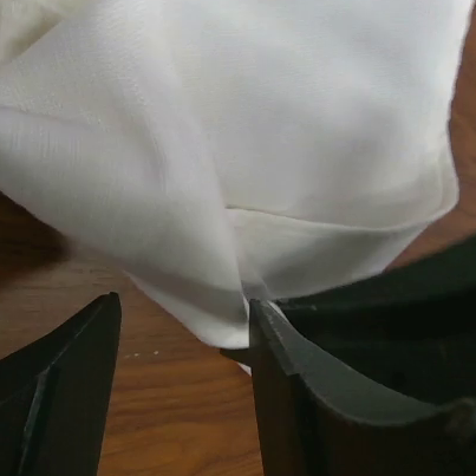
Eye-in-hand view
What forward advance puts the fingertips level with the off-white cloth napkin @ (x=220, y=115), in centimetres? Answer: 7
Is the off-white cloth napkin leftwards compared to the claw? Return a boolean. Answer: False
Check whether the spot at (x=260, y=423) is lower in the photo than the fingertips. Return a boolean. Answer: True
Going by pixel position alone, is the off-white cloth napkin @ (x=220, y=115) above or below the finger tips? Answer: Above
